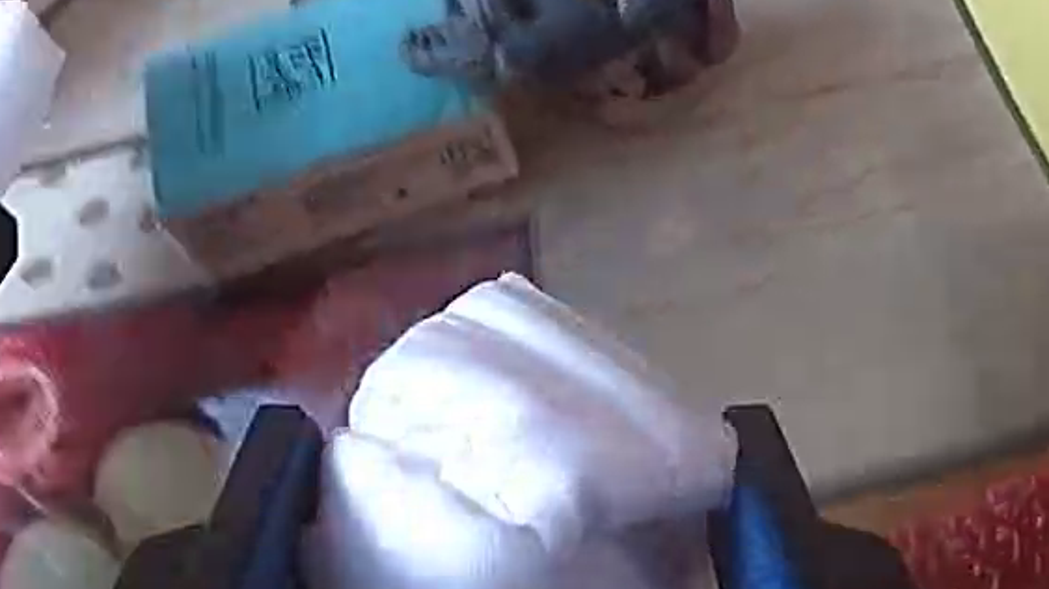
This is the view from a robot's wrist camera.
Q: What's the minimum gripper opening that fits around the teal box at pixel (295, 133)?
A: I'd put it at 6.2 centimetres.
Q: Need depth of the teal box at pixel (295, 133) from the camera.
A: Depth: 22.4 centimetres.
